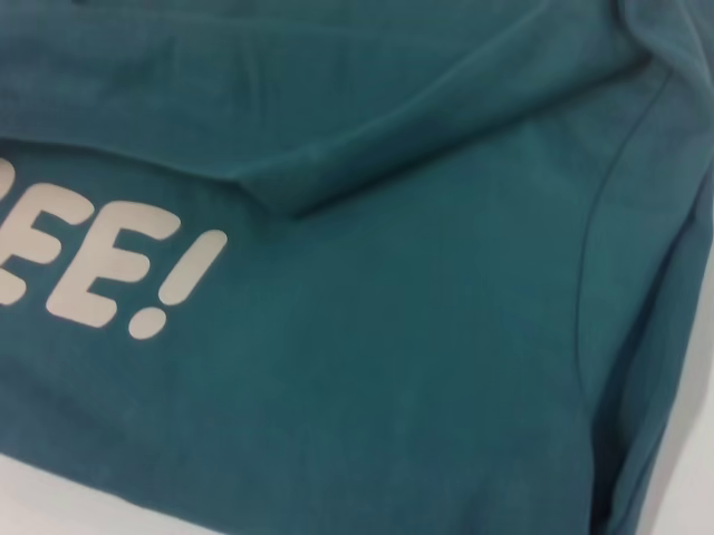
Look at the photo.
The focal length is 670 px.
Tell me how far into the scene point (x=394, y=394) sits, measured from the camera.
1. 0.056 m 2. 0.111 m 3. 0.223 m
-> 3
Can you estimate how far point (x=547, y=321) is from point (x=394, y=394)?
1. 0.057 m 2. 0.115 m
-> 1
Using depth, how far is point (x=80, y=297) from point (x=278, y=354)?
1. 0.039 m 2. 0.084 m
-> 2
